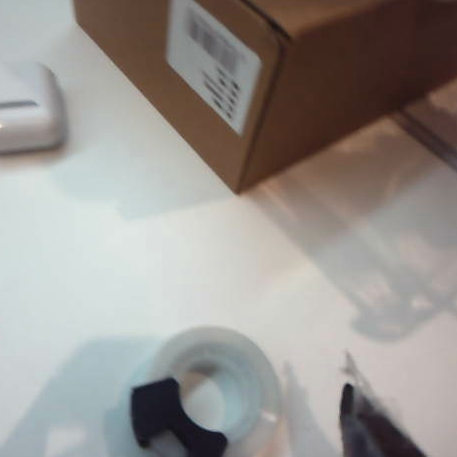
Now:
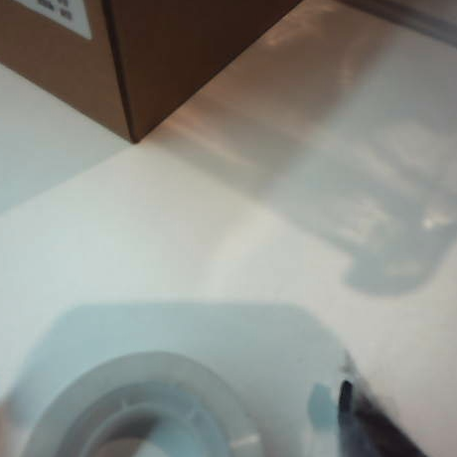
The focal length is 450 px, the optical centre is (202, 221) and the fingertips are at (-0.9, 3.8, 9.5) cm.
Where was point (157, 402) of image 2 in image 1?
[225, 357]
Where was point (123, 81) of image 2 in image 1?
[246, 160]
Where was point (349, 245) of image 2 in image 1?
[361, 303]
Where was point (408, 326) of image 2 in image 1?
[383, 362]
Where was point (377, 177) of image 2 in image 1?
[390, 264]
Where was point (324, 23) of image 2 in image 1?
[387, 143]
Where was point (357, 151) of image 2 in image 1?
[382, 243]
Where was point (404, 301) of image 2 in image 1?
[385, 346]
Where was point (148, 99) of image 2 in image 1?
[255, 171]
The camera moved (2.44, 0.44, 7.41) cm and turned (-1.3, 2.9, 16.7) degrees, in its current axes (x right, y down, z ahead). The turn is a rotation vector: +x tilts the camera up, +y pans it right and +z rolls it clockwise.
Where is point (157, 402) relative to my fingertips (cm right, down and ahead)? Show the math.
Match in image 1: (225, 357)
Lens distortion: small
Corrected for the turn = (225, 357) rotated by (1.3, -2.9, -16.7) degrees = (239, 337)
Parallax in x = 239 − 157 = 82 px
Pixels from centre = 239 − 202 = 37 px
Depth = (focal length × move right − pixels from centre × move ahead) / parallax = (450 × 2.44 − 37 × 7.41) / 82 = (1098 − 274.17) / 82 = 823.83 / 82 = 10.0 cm
Right of the camera = (x − centre x) × depth / focal length = (157 − 202) × 10.0 / 450 = -1.0 cm
Down from the camera = (y − centre y) × depth / focal length = (402 − 221) × 10.0 / 450 = 4.0 cm
From the fingertips = (right, down, depth) − fingertips = (-1.0, 4.0, 10.0) − (-0.9, 3.8, 9.5) = (-0.1, 0.2, 0.5) cm
Would closing now pinch that exact spot? yes
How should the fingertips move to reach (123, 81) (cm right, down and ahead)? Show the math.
Match in image 1: (246, 160)
Lens distortion: small
Corrected for the turn = (246, 160) rotated by (1.3, -2.9, -16.7) degrees = (203, 143)
Parallax in x = 203 − 123 = 80 px
Pixels from centre = 203 − 202 = 1 px
Depth = (focal length × move right − pixels from centre × move ahead) / parallax = (450 × 2.44 − 1 × 7.41) / 80 = (1098 − 7.41) / 80 = 1090.59 / 80 = 13.6 cm
Right of the camera = (x − centre x) × depth / focal length = (123 − 202) × 13.6 / 450 = -2.4 cm
Down from the camera = (y − centre y) × depth / focal length = (81 − 221) × 13.6 / 450 = -4.2 cm
From the fingertips = (right, down, depth) − fingertips = (-2.4, -4.2, 13.6) − (-0.9, 3.8, 9.5) = (-1.5, -8.0, 4.1) cm
Would closing now pinch that exact spot? no
